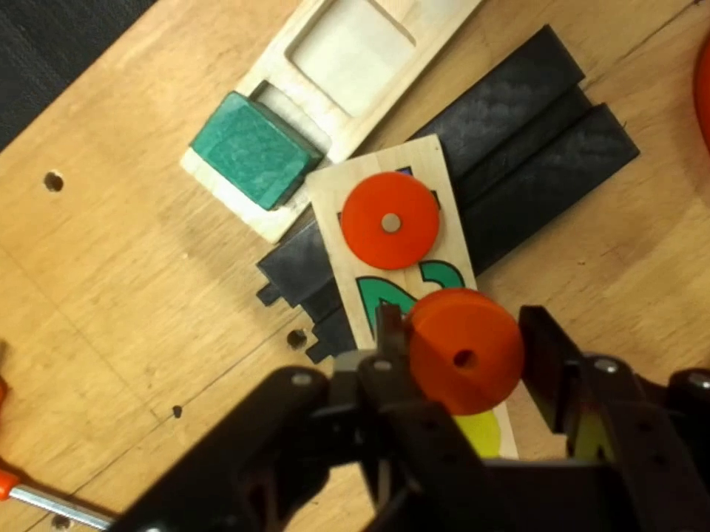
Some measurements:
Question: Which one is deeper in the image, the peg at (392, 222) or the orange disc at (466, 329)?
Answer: the peg

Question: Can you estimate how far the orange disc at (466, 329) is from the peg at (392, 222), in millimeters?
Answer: 62 millimeters

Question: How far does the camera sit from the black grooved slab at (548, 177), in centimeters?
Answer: 22.0 centimeters

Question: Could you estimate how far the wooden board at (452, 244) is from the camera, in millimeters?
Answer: 212 millimeters

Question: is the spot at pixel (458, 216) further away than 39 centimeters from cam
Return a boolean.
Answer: false

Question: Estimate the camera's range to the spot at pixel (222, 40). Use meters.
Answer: 0.235 meters

